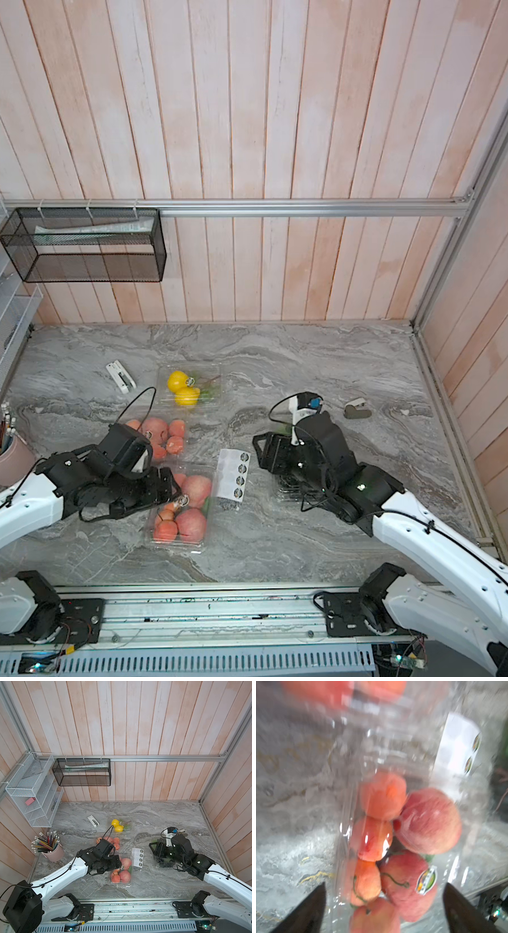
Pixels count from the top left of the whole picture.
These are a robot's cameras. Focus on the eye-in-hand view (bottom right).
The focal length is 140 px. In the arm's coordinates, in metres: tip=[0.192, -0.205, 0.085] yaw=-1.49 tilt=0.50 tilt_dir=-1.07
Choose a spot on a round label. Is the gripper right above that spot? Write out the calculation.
Round label: pixel (425, 879)
Spot straight below the gripper: (354, 840)
Offset right in the image ≈ 0.058 m
Offset up in the image ≈ -0.029 m
Image right, in the arm's axes = (cos(yaw), sin(yaw)) = (cos(-1.49), sin(-1.49)) = (0.081, -0.997)
Image up, in the arm's axes = (-sin(yaw), cos(yaw)) = (0.997, 0.081)
Move = offset right × image right + offset up × image up = 0.058 × (0.081, -0.997) + (-0.029) × (0.997, 0.081) = (-0.024, -0.060) m
New position = tip + move = (0.192, -0.205) + (-0.024, -0.060) = (0.168, -0.265) m
Distance to move = √((-0.024)² + (-0.060)²) = 0.065 m
Lined up (within 0.02 m)? 0.065 ≥ 0.02, so no
